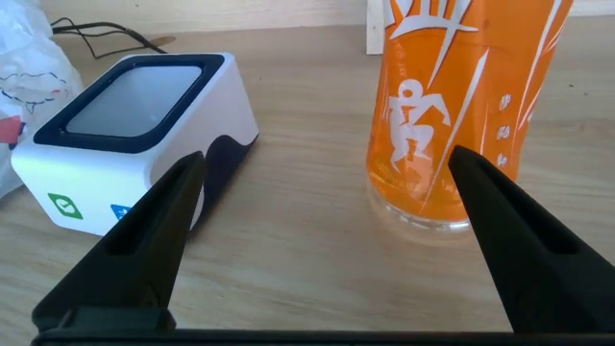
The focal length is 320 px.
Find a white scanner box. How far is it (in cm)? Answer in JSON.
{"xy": [180, 119], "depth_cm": 16.6}
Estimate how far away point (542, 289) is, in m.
0.073
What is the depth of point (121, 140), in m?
0.161
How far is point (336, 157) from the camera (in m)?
0.229
